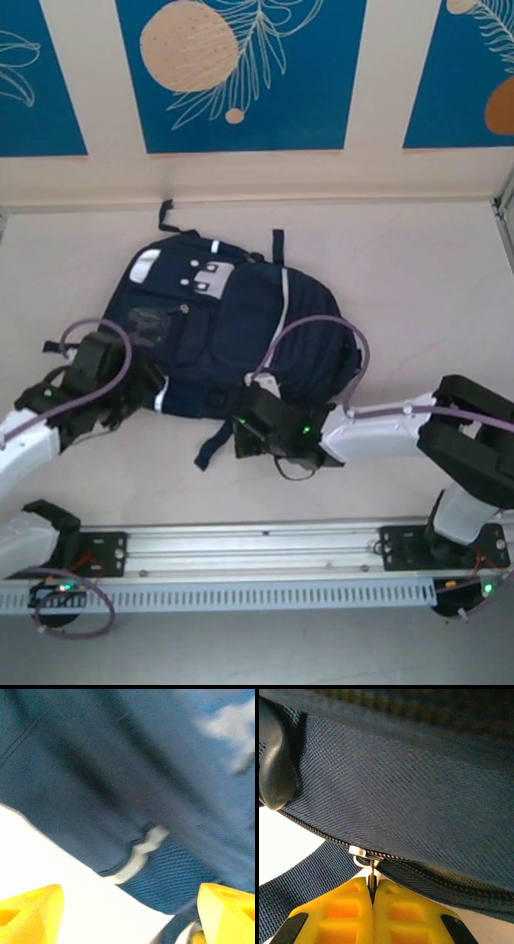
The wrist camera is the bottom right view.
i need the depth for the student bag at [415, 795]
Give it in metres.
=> 0.062
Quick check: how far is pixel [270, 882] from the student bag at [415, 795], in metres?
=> 0.103
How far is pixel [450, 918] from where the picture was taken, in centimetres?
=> 6.4
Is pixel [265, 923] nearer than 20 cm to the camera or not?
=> yes
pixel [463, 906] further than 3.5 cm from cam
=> yes
